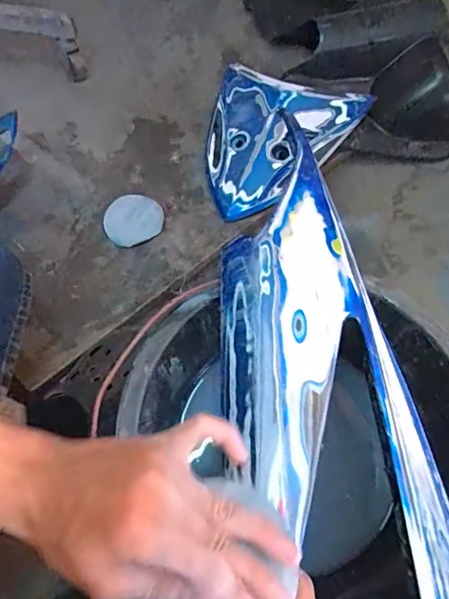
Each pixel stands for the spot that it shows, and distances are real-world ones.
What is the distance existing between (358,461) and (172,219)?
1.476 feet

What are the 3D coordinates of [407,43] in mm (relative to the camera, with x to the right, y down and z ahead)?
(322, -451, 826)

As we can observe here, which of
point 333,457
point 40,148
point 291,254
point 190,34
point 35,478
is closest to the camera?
point 35,478

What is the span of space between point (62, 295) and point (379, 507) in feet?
1.648

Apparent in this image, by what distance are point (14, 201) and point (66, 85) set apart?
9.96 inches

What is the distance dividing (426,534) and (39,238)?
661 mm

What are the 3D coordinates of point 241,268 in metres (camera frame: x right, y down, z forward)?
(0.014, -0.027, 0.402)

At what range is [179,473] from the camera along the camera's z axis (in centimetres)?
28.2

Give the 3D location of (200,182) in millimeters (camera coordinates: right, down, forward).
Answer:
(-40, -194, 781)

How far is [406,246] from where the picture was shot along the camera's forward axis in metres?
0.782

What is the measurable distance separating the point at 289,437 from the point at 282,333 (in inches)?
3.03

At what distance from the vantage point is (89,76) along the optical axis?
2.879 feet

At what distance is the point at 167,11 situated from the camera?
1.030 m

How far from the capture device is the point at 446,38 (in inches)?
31.69

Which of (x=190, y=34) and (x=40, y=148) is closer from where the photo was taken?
(x=40, y=148)

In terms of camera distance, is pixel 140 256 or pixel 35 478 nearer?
pixel 35 478

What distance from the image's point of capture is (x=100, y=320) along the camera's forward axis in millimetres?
682

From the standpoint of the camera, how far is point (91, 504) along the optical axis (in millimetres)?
250

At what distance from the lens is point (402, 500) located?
1.000 ft

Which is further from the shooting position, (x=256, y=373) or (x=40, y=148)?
(x=40, y=148)

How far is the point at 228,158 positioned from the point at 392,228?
30.0cm

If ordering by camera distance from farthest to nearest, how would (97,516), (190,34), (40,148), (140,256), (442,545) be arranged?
(190,34)
(40,148)
(140,256)
(442,545)
(97,516)

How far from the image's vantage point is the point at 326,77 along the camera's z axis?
857mm
